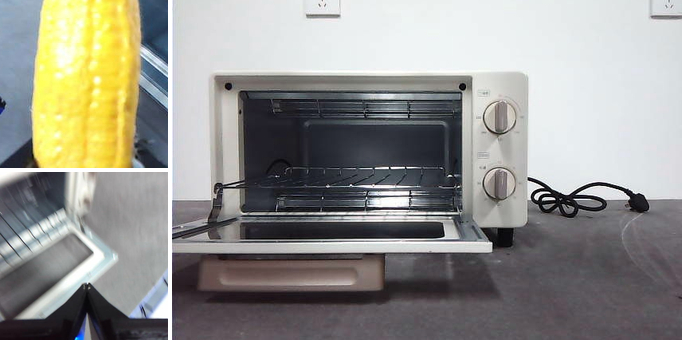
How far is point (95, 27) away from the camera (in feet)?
0.322

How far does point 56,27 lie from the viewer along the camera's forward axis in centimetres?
10.1

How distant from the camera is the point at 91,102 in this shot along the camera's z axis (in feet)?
0.323

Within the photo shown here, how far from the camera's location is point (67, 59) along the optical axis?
99 mm

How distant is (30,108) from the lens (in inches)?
20.25

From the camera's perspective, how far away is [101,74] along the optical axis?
0.098 metres

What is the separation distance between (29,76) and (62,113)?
45.5 centimetres

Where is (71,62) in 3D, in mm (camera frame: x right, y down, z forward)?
(-4, -6, 98)

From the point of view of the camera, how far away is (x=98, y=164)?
9.9cm

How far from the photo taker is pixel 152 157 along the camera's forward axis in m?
0.114

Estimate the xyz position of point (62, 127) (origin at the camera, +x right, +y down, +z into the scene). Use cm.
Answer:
(-0.6, 1.2, 10.0)

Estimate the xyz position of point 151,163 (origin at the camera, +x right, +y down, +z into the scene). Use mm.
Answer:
(21, 24, 108)

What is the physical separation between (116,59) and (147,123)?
381mm

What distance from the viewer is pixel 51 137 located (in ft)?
0.333

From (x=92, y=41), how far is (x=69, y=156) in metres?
0.033
